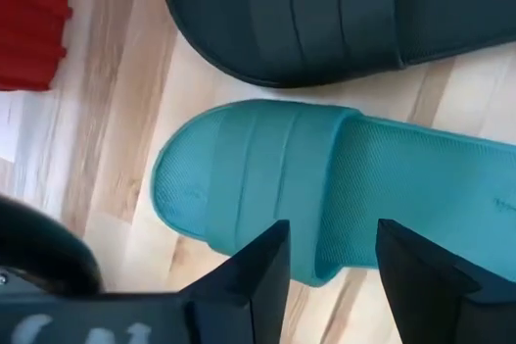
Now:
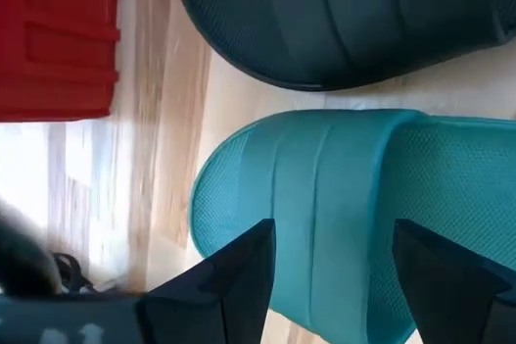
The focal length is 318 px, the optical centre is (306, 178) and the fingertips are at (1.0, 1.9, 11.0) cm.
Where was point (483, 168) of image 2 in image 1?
[396, 158]
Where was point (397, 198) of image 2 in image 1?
[338, 177]
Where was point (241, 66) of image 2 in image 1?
[212, 60]
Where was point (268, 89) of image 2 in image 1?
[229, 82]
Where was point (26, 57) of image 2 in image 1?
out of view
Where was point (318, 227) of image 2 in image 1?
[283, 196]
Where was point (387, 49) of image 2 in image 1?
[332, 63]
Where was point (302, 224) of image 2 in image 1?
[269, 194]
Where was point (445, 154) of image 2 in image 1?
[371, 145]
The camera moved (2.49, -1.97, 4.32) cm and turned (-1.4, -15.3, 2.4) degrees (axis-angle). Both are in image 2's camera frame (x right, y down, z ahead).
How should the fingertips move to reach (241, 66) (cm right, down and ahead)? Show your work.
In image 1: (212, 60)
Lens distortion: small
Without the rotation = (212, 60) rotated by (1.4, 15.3, -2.4) degrees = (294, 59)
Disparity in x = 294 - 241 = 53 px
Pixels from centre = 294 - 306 = -12 px
Depth = (focal length * move right - pixels from centre * move ahead) / disparity = (318 * 2.49 - (-12) * 4.32) / 53 = (791.82 - (-51.84)) / 53 = 843.66 / 53 = 15.9 cm
Right of the camera = (x - centre x) * depth / focal length = (241 - 306) * 15.9 / 318 = -3.2 cm
Down from the camera = (y - centre y) * depth / focal length = (66 - 178) * 15.9 / 318 = -5.6 cm
From the fingertips = (right, down, depth) - fingertips = (-3.2, -5.6, 15.9) - (1.0, 1.9, 11.0) = (-4.2, -7.5, 4.9) cm
If I closed now, would that point be between the fingertips? no
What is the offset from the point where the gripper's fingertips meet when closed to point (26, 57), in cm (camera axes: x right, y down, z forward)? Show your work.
In image 1: out of view, so can't triangulate
Depth by eye: about 19.7 cm
Right of the camera: about -17.6 cm
Down from the camera: about -7.6 cm
From the fingertips = (right, down, depth) - fingertips = (-17.6, -7.6, 19.7) - (1.0, 1.9, 11.0) = (-18.6, -9.5, 8.7) cm
If I closed now, would that point be between the fingertips? no
